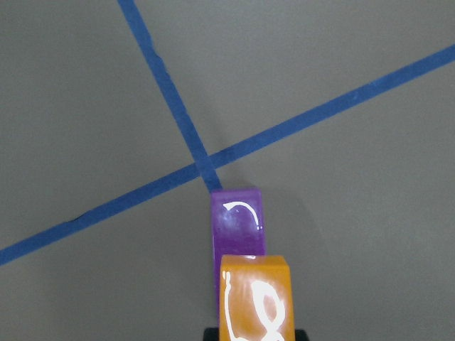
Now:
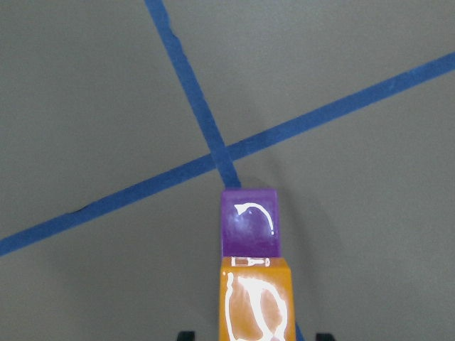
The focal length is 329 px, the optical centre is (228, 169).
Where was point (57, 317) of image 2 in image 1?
[59, 317]
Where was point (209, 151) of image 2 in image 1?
[193, 161]
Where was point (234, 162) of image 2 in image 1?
[216, 170]
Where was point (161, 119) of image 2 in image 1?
[148, 133]
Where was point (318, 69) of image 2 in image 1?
[289, 83]
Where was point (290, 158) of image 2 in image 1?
[267, 164]
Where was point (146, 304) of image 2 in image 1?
[141, 302]
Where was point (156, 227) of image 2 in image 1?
[147, 232]
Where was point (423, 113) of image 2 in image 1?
[384, 120]
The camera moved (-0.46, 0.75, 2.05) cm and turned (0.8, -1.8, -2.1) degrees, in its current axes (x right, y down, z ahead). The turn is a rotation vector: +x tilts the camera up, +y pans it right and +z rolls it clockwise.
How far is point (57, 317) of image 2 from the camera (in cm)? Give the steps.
Same point in image 1: (59, 317)
Lens distortion: small
With the camera's turn undone = (59, 317) rotated by (-0.8, 1.8, 2.1) degrees = (66, 314)
Shift in x = 66 - 57 = 9 px, too small to triangulate
Depth by eye ≈ 21.1 cm
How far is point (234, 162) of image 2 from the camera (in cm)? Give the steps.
Same point in image 1: (216, 170)
Lens distortion: small
With the camera's turn undone = (216, 170) rotated by (-0.8, 1.8, 2.1) degrees = (226, 174)
Shift in y = 174 - 162 = 12 px
Pixels from centre = 174 - 169 = 5 px
Depth = (focal length × move down - pixels from centre × move ahead) / shift = (329 × 0.75 - 5 × 2.05) / 12 = (246.75 - 10.25) / 12 = 236.5 / 12 = 19.7 cm
